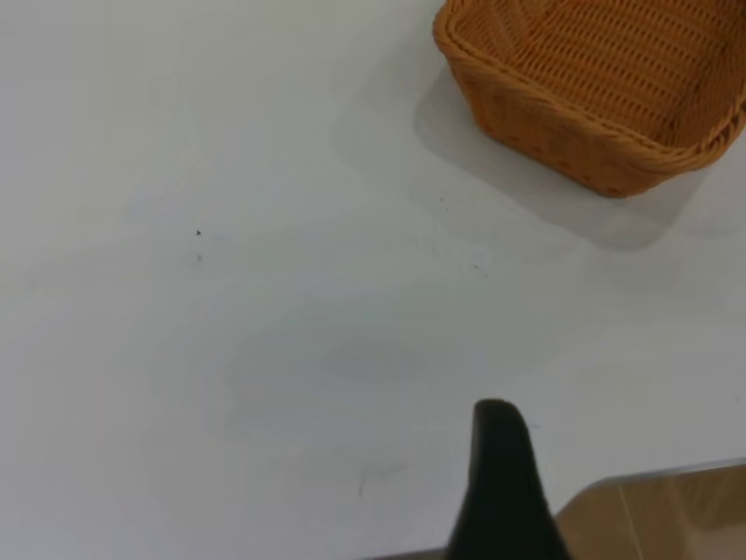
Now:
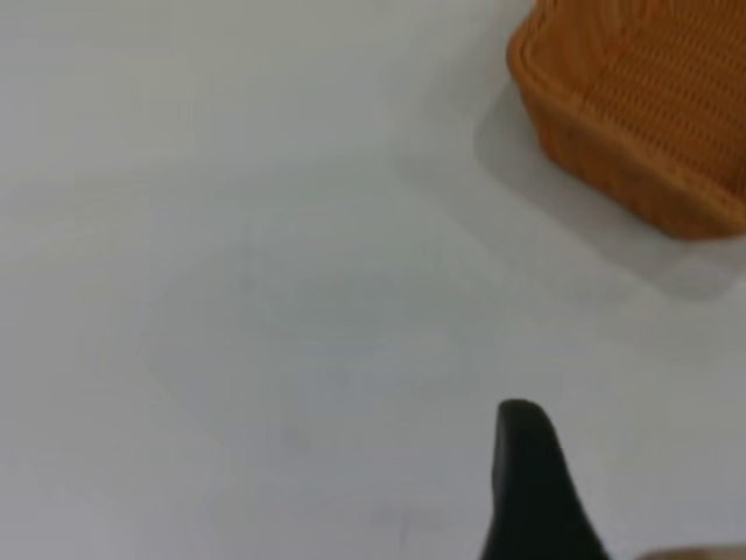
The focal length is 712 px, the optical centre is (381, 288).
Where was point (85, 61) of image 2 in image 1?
[37, 71]
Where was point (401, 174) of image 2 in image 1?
[345, 155]
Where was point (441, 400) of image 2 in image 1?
[391, 359]
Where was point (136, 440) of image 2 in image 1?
[91, 417]
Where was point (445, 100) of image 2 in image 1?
[384, 87]
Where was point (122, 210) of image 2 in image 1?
[74, 203]
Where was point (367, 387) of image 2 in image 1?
[319, 352]
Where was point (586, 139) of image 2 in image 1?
[512, 100]
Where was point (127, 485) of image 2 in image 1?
[83, 461]
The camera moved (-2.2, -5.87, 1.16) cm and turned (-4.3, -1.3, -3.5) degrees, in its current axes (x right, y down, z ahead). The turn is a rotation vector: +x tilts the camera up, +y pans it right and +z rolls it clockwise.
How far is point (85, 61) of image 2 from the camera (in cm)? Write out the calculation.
Same point in image 1: (37, 71)
Lens distortion: small
With the camera's turn undone = (37, 71) rotated by (4.3, 1.3, 3.5) degrees = (63, -7)
Parallax in y = -7 − 61 = -68 px
Pixels from centre = -7 − 288 = -295 px
Depth = (focal length × move down − pixels from centre × move ahead) / parallax = (712 × (-5.87) − (-295) × 1.16) / (-68) = (-4179.44 − (-342.2)) / (-68) = -3837.24 / (-68) = 56.4 cm
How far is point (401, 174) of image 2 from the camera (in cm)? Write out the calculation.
Same point in image 1: (345, 155)
Lens distortion: small
With the camera's turn undone = (345, 155) rotated by (4.3, 1.3, 3.5) degrees = (371, 97)
Parallax in y = 97 − 174 = -77 px
Pixels from centre = 97 − 288 = -191 px
Depth = (focal length × move down − pixels from centre × move ahead) / parallax = (712 × (-5.87) − (-191) × 1.16) / (-77) = (-4179.44 − (-221.56)) / (-77) = -3957.88 / (-77) = 51.4 cm
